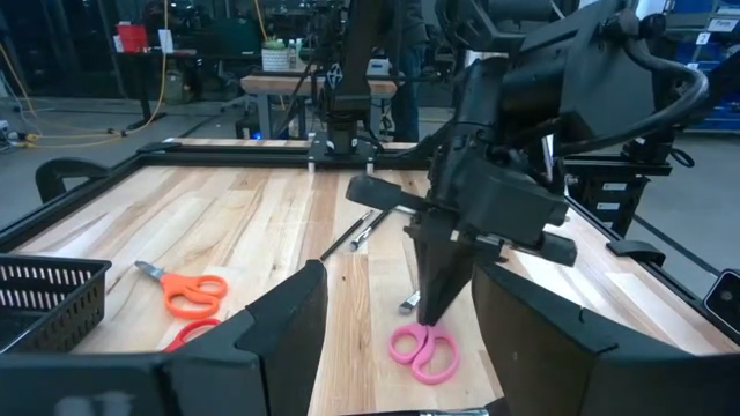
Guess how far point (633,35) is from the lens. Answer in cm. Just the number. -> 20.6
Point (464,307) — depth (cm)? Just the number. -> 36.1
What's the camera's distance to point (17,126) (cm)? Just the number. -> 353.3
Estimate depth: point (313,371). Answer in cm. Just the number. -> 8.7
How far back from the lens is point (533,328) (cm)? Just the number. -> 7.4
